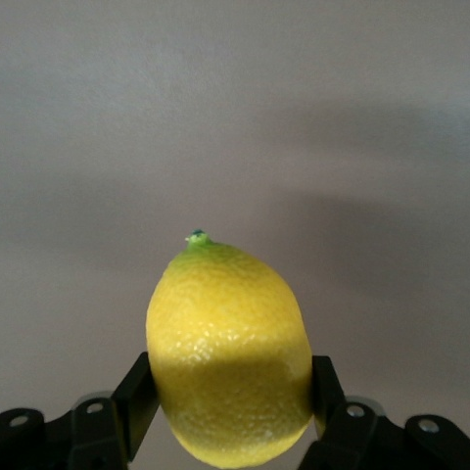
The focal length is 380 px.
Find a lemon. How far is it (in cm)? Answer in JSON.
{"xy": [229, 352], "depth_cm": 13.2}
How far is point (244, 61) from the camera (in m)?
0.280
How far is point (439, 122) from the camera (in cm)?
29.2
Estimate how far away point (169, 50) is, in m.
0.278
